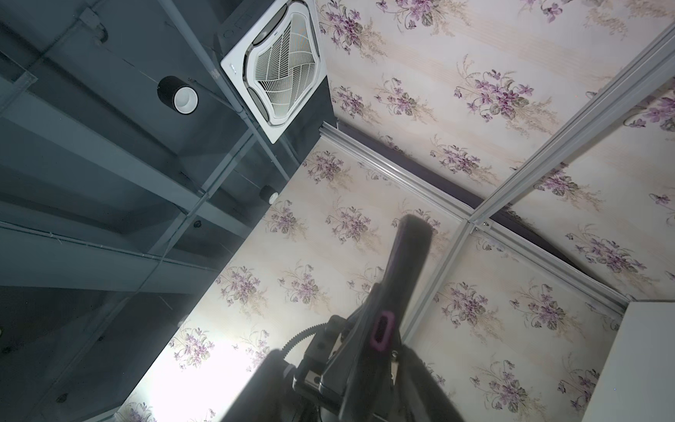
**Question:** Work out which of point (344, 127) and point (536, 341) is closer to the camera.
**Answer:** point (536, 341)

**Question:** Looking at this photo, would you say point (332, 76) is nearer to the camera than point (84, 238)?
**Answer:** Yes

**Question:** Need depth of point (56, 381) from the camera. I need it in centimetres. Number only.
**Answer:** 230.4

**Question:** what's the real distance point (56, 381) to point (536, 341)
I need it in centimetres. Number only.
**Answer:** 363.4

**Question:** Please estimate how far point (444, 168) lies from point (344, 127). I need it in centimetres. Number only.
**Answer:** 37.7

**Question:** Looking at this photo, what's the depth of point (444, 168) in centimetres? Number only.
**Answer:** 77.6

**Question:** How far away does point (628, 378) sit from the point where this was shot in centimetres? Number only.
**Answer:** 52.6

